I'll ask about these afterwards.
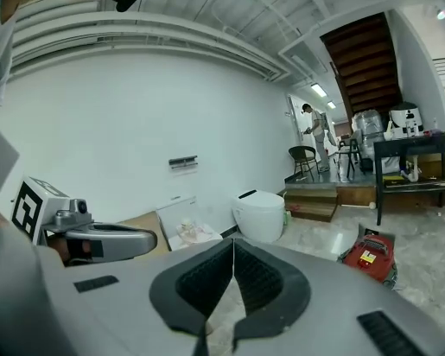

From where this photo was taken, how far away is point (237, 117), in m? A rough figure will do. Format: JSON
{"value_m": 1.8}

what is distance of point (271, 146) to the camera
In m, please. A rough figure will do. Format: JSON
{"value_m": 2.2}

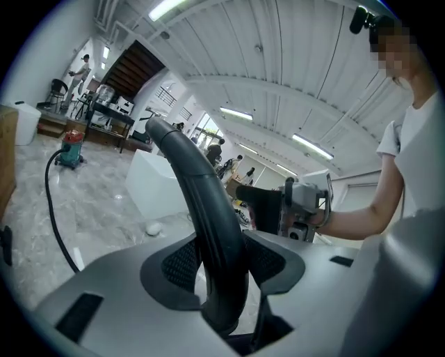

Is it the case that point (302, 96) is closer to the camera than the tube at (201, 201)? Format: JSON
{"value": false}

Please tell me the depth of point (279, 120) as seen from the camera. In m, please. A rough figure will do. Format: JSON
{"value_m": 2.5}

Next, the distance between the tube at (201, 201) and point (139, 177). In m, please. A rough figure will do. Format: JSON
{"value_m": 1.4}

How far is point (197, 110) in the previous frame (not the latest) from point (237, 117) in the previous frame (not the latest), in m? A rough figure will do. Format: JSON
{"value_m": 0.6}

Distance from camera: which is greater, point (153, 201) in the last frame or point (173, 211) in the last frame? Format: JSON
{"value": "point (173, 211) in the last frame"}

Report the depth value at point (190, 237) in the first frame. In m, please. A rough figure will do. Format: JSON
{"value_m": 0.9}

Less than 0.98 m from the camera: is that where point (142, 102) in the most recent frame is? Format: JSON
{"value": false}

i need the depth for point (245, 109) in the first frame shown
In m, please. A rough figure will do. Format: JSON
{"value_m": 1.9}

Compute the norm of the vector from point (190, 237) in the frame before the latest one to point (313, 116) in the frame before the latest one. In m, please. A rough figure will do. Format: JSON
{"value_m": 3.4}

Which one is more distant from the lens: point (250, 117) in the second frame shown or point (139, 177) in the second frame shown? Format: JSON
{"value": "point (250, 117) in the second frame shown"}

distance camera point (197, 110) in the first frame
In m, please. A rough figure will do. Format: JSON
{"value_m": 1.5}

